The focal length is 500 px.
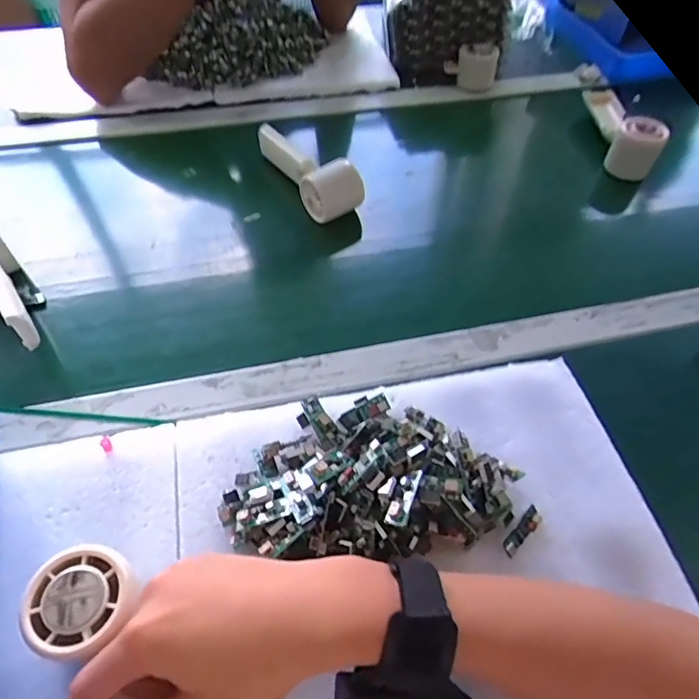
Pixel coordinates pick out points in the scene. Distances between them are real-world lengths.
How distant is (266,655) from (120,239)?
78.6cm

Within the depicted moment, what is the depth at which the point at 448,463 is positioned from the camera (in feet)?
1.125

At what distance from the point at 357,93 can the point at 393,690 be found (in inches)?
29.58

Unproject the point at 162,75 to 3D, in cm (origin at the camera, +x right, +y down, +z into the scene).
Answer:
(-26.7, -39.1, 71.1)

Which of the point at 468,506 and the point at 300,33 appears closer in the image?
the point at 468,506

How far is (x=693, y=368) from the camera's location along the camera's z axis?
1.569 feet

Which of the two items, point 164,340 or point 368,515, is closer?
point 368,515

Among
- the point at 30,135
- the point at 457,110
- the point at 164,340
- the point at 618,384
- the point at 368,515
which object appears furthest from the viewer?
the point at 457,110

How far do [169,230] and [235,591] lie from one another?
819mm

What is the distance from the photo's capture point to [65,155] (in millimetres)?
764

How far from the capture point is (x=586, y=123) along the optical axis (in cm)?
72.5

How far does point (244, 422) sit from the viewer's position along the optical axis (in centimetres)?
38.8

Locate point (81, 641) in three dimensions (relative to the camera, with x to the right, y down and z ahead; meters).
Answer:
(-0.140, 0.152, 0.260)

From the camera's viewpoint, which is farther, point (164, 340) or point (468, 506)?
point (164, 340)

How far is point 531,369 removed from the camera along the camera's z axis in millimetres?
430

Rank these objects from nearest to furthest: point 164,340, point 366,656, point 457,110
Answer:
point 366,656
point 164,340
point 457,110

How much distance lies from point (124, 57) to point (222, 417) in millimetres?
542

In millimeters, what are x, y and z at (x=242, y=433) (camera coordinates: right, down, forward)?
(-82, 64, 381)

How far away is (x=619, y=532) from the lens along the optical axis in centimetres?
35.6

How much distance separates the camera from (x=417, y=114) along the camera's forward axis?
0.853 metres

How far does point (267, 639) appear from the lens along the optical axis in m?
0.238

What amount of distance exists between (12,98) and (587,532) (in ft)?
3.333

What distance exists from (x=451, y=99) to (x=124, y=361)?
0.645 m
